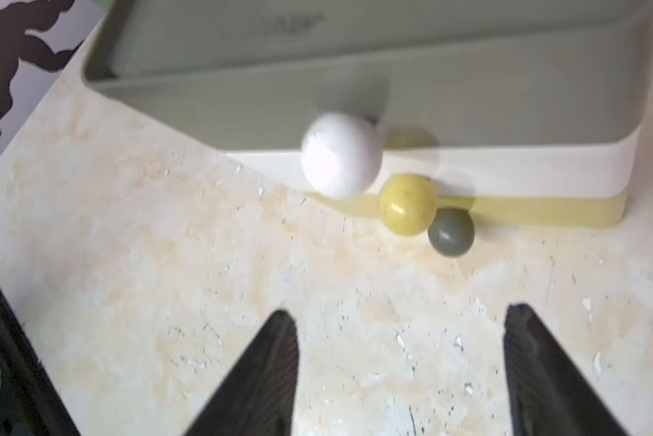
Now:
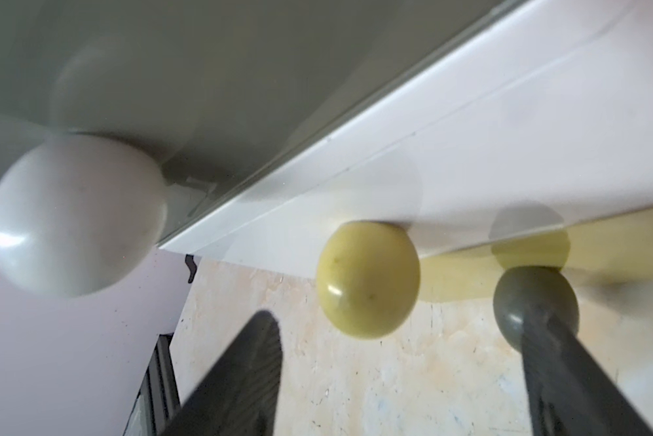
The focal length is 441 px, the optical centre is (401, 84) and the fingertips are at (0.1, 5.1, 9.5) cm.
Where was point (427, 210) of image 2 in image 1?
[439, 174]
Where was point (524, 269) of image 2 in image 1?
[451, 209]
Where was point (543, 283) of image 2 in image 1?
[462, 220]
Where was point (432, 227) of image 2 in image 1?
[436, 182]
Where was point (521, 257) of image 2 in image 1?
[450, 202]
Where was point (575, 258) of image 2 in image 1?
[476, 207]
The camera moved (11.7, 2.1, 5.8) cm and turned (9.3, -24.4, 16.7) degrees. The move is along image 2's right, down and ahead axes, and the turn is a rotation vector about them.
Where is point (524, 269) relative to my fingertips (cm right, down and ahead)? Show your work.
In image 1: (451, 209)
Lens distortion: small
Without the rotation = (451, 209) rotated by (-9.3, 24.4, -16.7) degrees = (732, 265)
Shift in x = 732 - 524 = 208 px
Pixels from centre = 732 - 401 = 331 px
Depth = (focal length * move right - pixels from centre * move ahead) / shift = (441 * 11.7 - 331 * 5.8) / 208 = (5159.7 - 1919.8) / 208 = 3239.9 / 208 = 15.6 cm
Right of the camera: about 4.4 cm
Down from the camera: about 6.1 cm
Offset = (right, down, depth) - fingertips = (4.4, 6.1, 15.6) - (0.1, 5.1, 9.5) = (4.3, 1.0, 6.1) cm
Would the fingertips close on that exact spot? no
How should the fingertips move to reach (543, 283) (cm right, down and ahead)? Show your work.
In image 1: (462, 220)
Lens distortion: small
Without the rotation = (462, 220) rotated by (-9.3, 24.4, -16.7) degrees = (754, 278)
Shift in x = 754 - 543 = 211 px
Pixels from centre = 754 - 401 = 353 px
Depth = (focal length * move right - pixels from centre * move ahead) / shift = (441 * 11.7 - 353 * 5.8) / 211 = (5159.7 - 2047.4) / 211 = 3112.3 / 211 = 14.8 cm
Right of the camera: about 4.8 cm
Down from the camera: about 6.2 cm
Offset = (right, down, depth) - fingertips = (4.8, 6.2, 14.8) - (0.1, 5.1, 9.5) = (4.7, 1.1, 5.3) cm
Would the fingertips close on that exact spot? no
